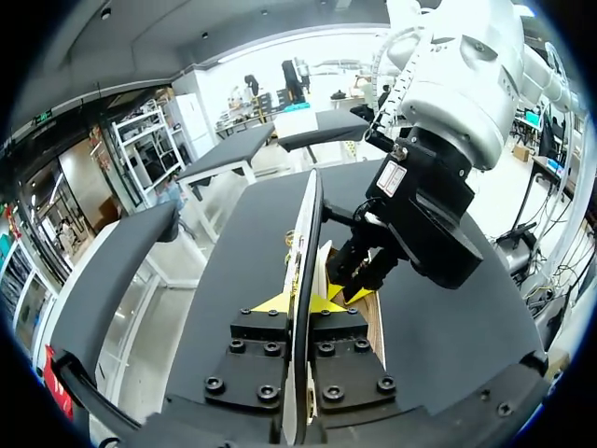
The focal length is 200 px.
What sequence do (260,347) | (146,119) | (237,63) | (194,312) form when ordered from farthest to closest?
(237,63) → (146,119) → (194,312) → (260,347)

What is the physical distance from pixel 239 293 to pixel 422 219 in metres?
0.375

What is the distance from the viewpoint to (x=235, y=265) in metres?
0.453

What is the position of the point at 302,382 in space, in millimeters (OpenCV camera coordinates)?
(2, 70, 66)

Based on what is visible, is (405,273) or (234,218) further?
(234,218)

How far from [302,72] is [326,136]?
0.601 metres

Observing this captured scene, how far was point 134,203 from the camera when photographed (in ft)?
6.717

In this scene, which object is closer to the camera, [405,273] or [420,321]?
[420,321]

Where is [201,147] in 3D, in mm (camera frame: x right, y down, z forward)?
(-2273, -1775, 4036)

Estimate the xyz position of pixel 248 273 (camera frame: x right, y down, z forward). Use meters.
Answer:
(-0.111, 0.114, 0.424)

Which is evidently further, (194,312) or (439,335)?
(194,312)

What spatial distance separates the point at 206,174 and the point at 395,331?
151.5 centimetres

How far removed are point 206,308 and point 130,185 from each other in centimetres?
274.0

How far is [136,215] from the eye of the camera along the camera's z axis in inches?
39.84

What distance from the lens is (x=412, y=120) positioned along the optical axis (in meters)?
0.125

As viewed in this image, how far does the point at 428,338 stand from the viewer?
21.5 centimetres

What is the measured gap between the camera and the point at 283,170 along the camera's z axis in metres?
3.035

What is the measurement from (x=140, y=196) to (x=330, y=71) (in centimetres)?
309.8

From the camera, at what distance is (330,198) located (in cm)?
58.4

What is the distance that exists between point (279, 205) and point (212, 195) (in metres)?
2.644

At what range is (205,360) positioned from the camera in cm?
26.5

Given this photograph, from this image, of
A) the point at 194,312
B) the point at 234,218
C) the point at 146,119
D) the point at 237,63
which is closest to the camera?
the point at 194,312

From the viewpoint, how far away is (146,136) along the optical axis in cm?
257.6
